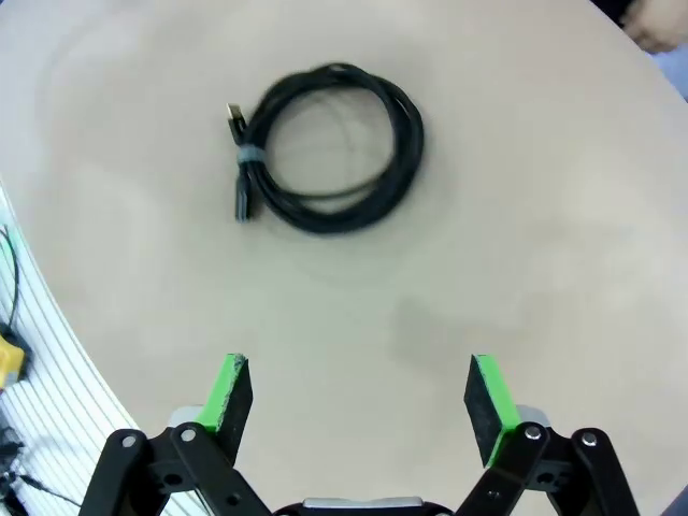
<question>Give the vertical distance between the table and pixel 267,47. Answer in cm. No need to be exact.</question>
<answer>About 0 cm</answer>
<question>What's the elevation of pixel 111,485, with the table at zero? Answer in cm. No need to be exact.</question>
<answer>About 21 cm</answer>
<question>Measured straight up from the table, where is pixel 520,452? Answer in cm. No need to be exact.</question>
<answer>About 19 cm</answer>
